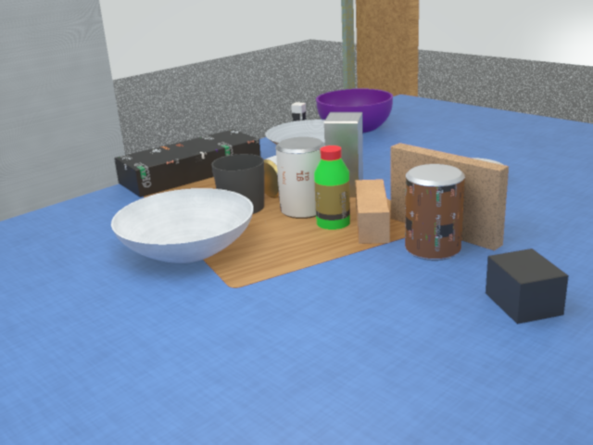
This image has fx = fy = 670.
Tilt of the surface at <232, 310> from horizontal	0 deg
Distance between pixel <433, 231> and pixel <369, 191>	15.5 centimeters
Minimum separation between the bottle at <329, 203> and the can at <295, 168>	0.7 centimeters
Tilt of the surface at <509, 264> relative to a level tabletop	0 deg
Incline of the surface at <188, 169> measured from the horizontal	90 deg
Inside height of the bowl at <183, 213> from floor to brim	5.3 centimeters
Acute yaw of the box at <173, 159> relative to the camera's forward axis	56 deg
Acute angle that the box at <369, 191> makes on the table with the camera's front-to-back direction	4 deg
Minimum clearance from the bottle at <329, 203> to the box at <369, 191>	1.0 centimeters
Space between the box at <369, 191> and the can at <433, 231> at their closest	2.3 centimeters
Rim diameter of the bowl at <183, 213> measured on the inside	18.8 centimeters
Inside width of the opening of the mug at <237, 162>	7.9 centimeters
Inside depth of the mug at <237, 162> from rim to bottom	7.2 centimeters
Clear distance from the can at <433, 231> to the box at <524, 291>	9.2 centimeters
